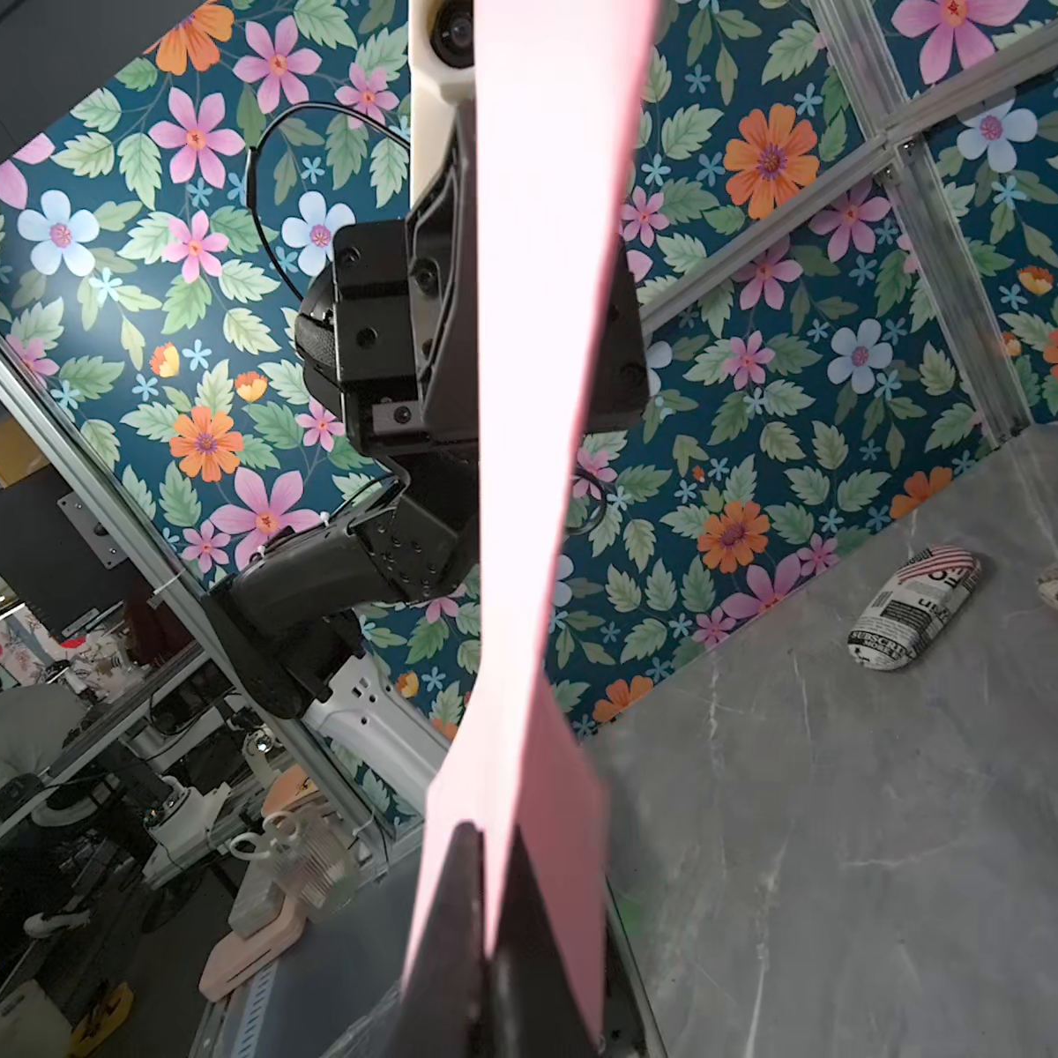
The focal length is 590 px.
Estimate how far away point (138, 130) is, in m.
0.678
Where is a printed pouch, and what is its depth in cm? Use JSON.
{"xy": [913, 603], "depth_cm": 60.2}
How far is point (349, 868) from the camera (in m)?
0.835
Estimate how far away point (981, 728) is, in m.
0.499
